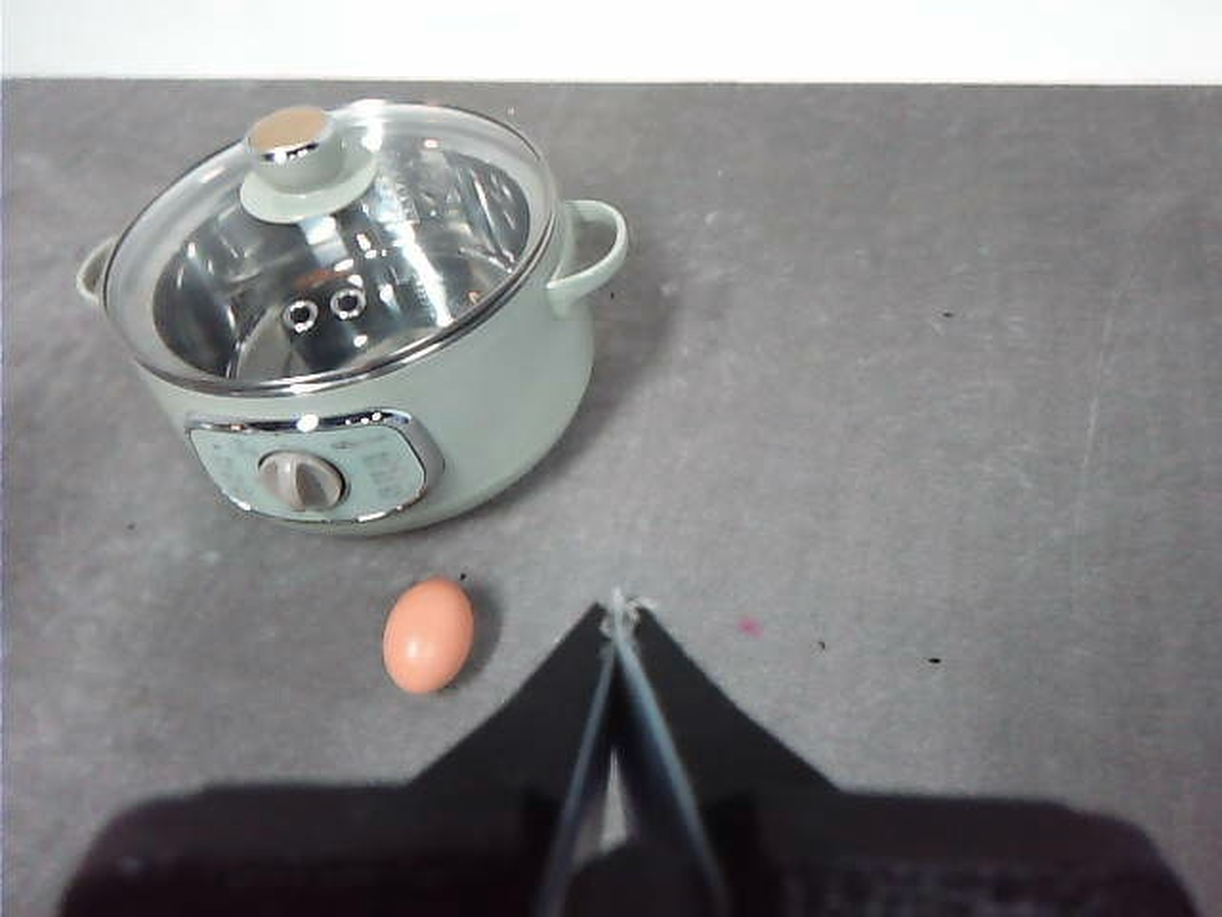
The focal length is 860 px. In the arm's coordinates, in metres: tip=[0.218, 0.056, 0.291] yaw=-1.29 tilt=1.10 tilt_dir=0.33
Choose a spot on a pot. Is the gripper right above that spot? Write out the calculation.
Pot: at (413, 413)
Going straight down, the gripper lands: below the image
Gap right in the image ≈ -0.115 m
Gap up in the image ≈ 0.214 m
Image right, in the arm's axes = (cos(yaw), sin(yaw)) = (cos(-1.29), sin(-1.29)) = (0.277, -0.961)
Image up, in the arm's axes = (-sin(yaw), cos(yaw)) = (0.961, 0.277)
Move = gap right × image right + gap up × image up = -0.115 × (0.277, -0.961) + 0.214 × (0.961, 0.277) = (0.174, 0.170) m
Target = tip + move = (0.218, 0.056) + (0.174, 0.170) = (0.392, 0.226) m
Length of the move = √(0.174² + 0.170²) = 0.243 m
Lined up (within 0.02 m)? 0.243 ≥ 0.02, so no
